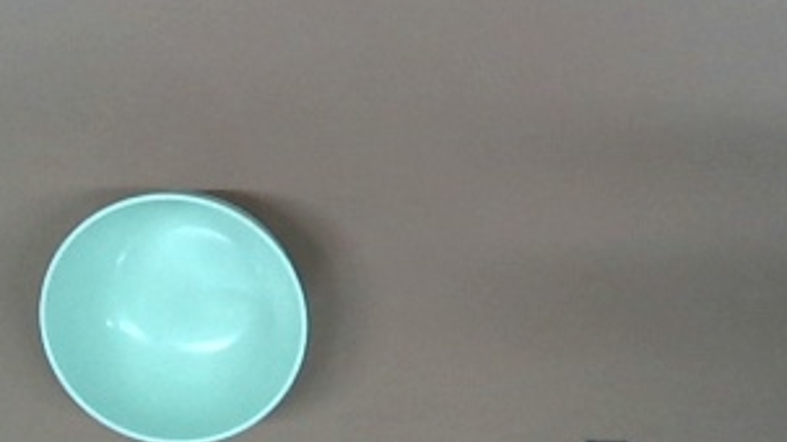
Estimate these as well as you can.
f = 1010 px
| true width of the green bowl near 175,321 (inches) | 5.4 |
